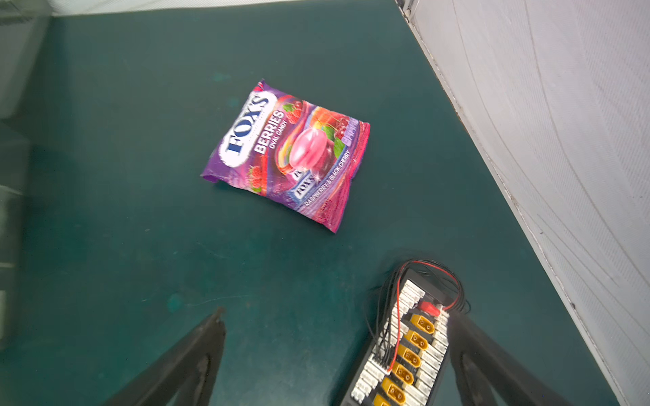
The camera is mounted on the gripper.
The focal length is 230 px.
pixel (x=552, y=184) depth from viewpoint: 28.7 cm
measured distance the purple candy bag at (x=291, y=154) to the side wall at (x=562, y=141): 31.2 cm
pixel (x=552, y=184)–pixel (x=232, y=273) distance: 38.6 cm
the purple candy bag at (x=291, y=154) camera depth: 23.9 cm
measured distance pixel (x=456, y=119) to pixel (x=512, y=232): 15.8 cm
greater camera distance (pixel (x=456, y=119), pixel (x=512, y=232)): pixel (x=456, y=119)
